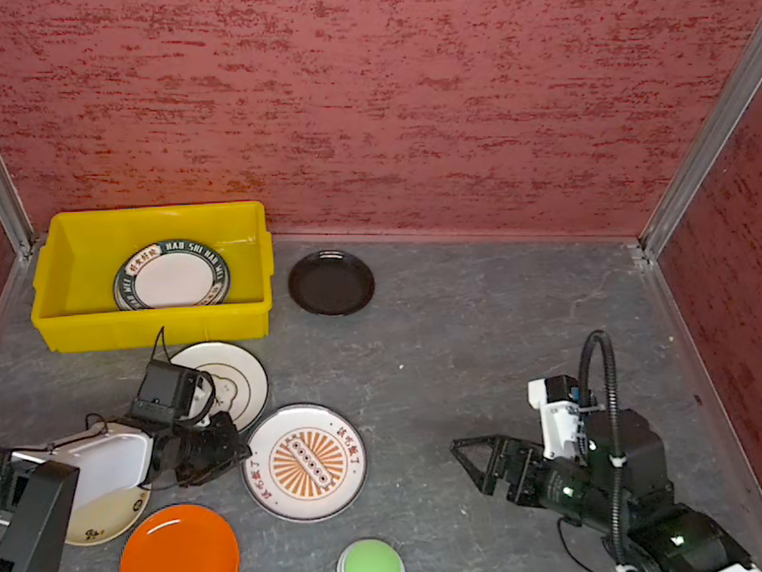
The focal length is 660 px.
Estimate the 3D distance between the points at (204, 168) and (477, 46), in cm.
49.1
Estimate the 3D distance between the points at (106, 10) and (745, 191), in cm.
101.2
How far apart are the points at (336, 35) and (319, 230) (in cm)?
40.6
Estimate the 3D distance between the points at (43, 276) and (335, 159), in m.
0.522
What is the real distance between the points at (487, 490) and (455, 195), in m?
0.645
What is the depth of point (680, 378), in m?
1.065
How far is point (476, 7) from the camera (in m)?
0.934
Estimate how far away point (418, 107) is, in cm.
105.9
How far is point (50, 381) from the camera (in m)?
1.044
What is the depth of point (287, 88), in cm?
103.5
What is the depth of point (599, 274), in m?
1.205
